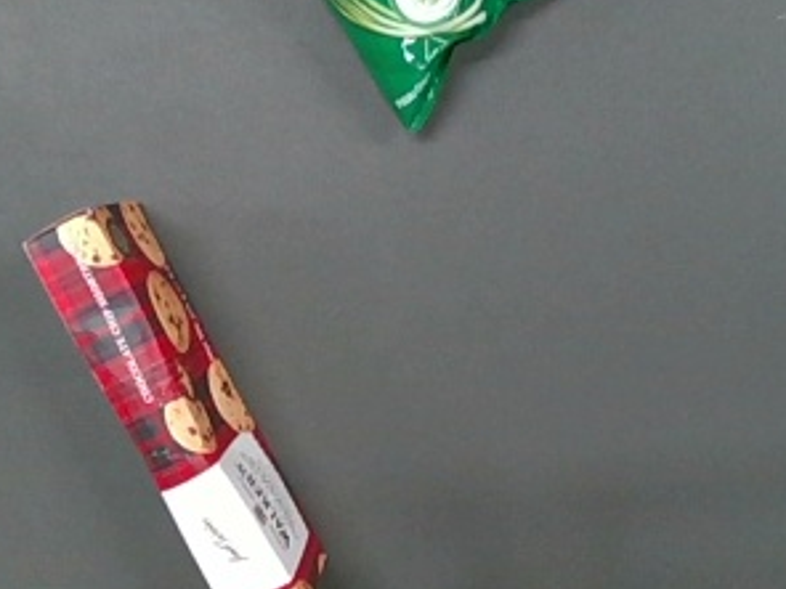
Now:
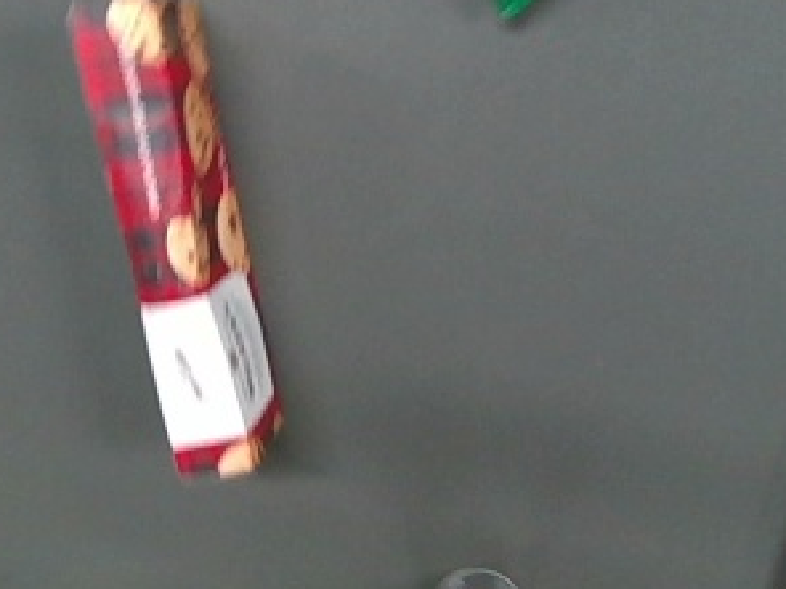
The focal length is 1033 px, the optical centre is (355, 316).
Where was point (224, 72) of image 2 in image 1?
[180, 256]
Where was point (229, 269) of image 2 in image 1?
[235, 432]
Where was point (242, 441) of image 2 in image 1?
[290, 588]
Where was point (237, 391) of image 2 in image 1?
[272, 542]
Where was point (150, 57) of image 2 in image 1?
[106, 262]
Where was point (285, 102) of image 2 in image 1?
[241, 265]
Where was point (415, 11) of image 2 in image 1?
[333, 151]
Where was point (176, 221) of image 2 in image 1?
[170, 402]
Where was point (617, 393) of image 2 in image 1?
[629, 439]
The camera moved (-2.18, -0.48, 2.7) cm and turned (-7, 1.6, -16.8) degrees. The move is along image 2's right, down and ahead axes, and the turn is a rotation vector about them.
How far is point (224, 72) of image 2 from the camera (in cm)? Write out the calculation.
Match in image 1: (180, 256)
Lens distortion: small
With the camera's turn undone = (180, 256) rotated by (7, -1.6, 16.8) degrees = (191, 75)
Disparity in x = 191 - 224 = -33 px
Pixels from centre = 191 - 355 = -164 px
Depth = (focal length * move right - pixels from centre * move ahead) / disparity = (1033 * (-2.18) - (-164) * 2.7) / (-33) = (-2251.94 - (-442.8)) / (-33) = -1809.14 / (-33) = 54.8 cm
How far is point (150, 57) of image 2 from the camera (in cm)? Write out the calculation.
Match in image 1: (106, 262)
Lens distortion: small
With the camera's turn undone = (106, 262) rotated by (7, -1.6, 16.8) degrees = (116, 59)
Disparity in x = 116 - 150 = -34 px
Pixels from centre = 116 - 355 = -239 px
Depth = (focal length * move right - pixels from centre * move ahead) / disparity = (1033 * (-2.18) - (-239) * 2.7) / (-34) = (-2251.94 - (-645.3)) / (-34) = -1606.64 / (-34) = 47.3 cm
